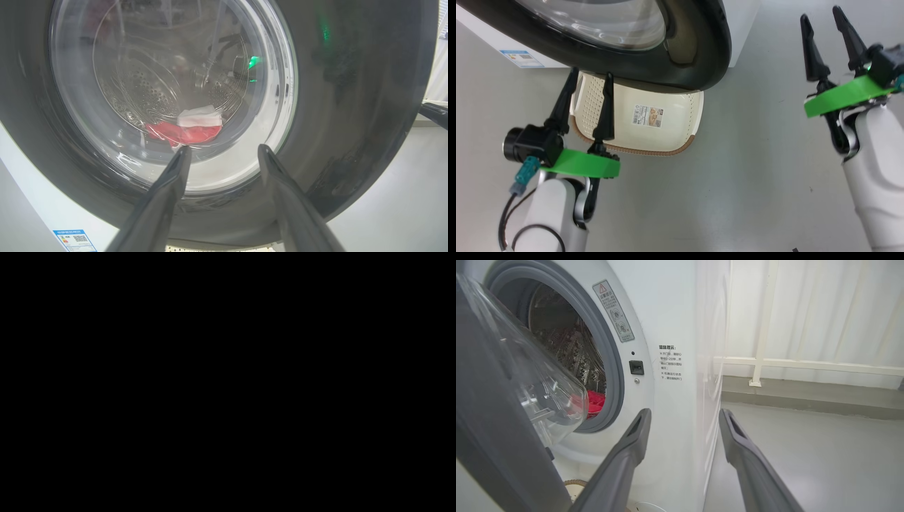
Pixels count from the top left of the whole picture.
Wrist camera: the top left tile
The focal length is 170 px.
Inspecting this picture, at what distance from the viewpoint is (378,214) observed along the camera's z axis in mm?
607

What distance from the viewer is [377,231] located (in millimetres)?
547

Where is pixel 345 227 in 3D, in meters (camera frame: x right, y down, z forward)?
(0.412, 0.354, 0.556)

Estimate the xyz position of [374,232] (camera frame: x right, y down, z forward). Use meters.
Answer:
(0.514, 0.369, 0.546)

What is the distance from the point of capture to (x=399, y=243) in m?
0.508

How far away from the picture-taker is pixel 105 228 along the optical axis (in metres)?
0.371

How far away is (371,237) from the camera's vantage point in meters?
0.525

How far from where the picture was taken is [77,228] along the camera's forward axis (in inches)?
14.04

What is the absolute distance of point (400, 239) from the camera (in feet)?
1.711

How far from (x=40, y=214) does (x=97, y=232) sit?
0.119 metres

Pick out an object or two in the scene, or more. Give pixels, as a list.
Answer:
- clothes (188,131)
- door glass (157,88)

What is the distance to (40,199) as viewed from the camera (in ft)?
1.001
